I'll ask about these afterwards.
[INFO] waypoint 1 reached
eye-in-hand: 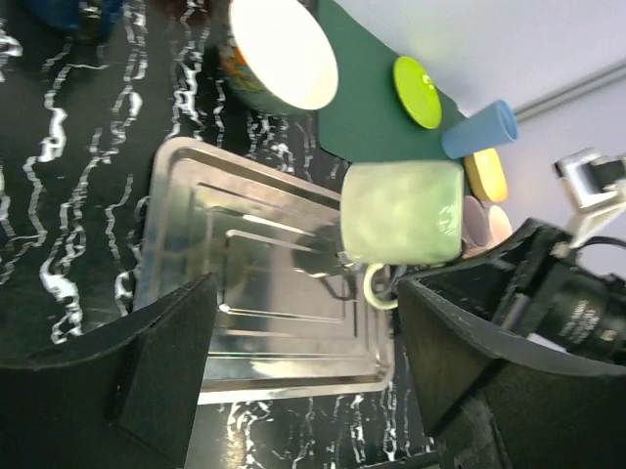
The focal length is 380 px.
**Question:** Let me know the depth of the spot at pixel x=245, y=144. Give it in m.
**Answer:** 0.455

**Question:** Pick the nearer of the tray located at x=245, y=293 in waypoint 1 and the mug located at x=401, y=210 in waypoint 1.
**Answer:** mug

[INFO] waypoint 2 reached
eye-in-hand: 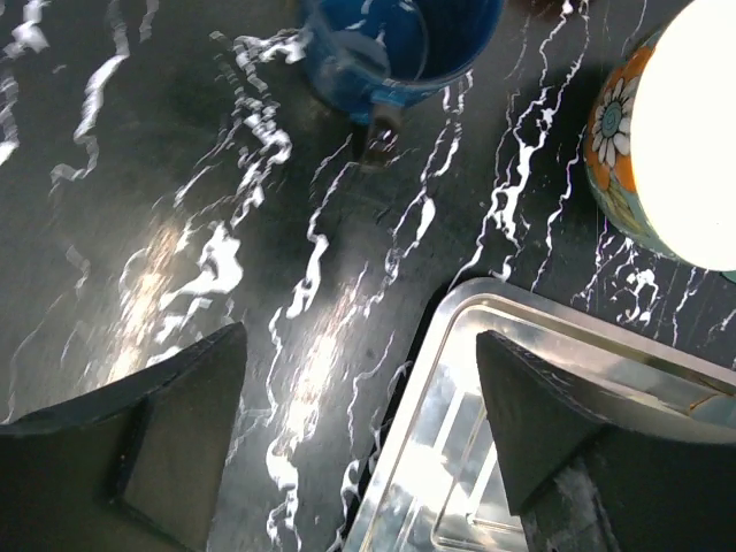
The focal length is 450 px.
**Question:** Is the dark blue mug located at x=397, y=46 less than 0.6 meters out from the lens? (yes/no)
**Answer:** Yes.

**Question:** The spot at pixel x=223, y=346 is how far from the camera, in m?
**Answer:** 0.122

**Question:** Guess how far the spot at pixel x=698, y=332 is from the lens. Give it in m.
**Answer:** 0.353

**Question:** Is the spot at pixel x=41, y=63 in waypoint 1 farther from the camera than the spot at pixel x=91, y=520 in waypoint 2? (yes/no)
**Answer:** Yes.

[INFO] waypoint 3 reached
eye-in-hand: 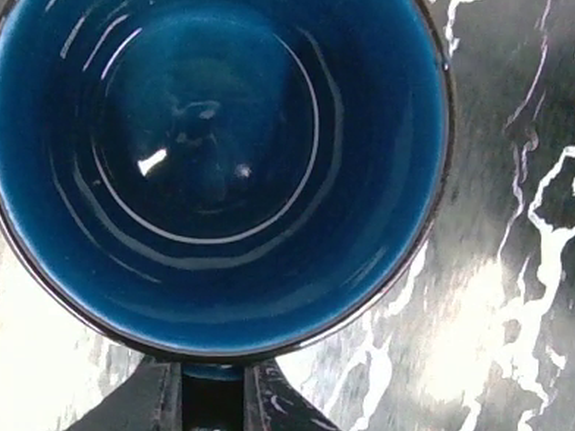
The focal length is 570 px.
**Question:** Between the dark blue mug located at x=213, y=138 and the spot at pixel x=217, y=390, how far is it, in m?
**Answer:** 0.069

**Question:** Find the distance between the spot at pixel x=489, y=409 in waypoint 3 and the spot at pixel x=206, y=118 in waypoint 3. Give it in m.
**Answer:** 0.162

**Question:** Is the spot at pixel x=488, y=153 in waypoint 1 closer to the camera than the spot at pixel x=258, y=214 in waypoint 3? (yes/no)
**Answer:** No.

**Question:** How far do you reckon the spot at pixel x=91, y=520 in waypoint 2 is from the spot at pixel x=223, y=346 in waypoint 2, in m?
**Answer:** 0.058

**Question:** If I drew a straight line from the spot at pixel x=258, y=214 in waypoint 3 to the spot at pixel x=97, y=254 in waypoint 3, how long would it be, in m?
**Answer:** 0.046

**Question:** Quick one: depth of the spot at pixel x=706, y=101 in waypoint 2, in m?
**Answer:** 0.246

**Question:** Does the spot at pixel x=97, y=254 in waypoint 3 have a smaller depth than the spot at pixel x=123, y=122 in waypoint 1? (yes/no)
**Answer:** Yes.

